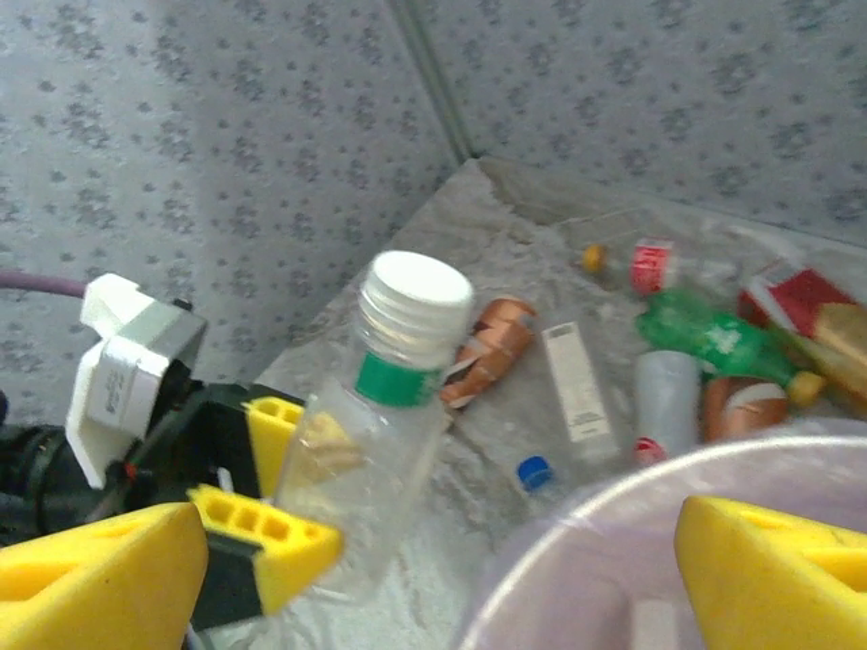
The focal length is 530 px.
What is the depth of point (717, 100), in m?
0.528
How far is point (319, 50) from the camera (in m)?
0.678
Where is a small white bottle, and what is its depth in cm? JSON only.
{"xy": [667, 400], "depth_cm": 45.1}
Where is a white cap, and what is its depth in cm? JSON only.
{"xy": [417, 291], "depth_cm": 18.3}
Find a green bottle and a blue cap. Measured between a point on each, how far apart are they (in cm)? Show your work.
Green bottle: pixel (711, 339), depth ≈ 46.4 cm
Blue cap: pixel (534, 471), depth ≈ 48.0 cm
Offset in the image plane ≈ 19.6 cm
Depth offset = 48.0 - 46.4 = 1.6 cm
Straight-line distance = √(offset in the image plane² + depth offset²) = √(19.6² + 1.6²) = 19.7 cm
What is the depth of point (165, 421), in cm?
24.4
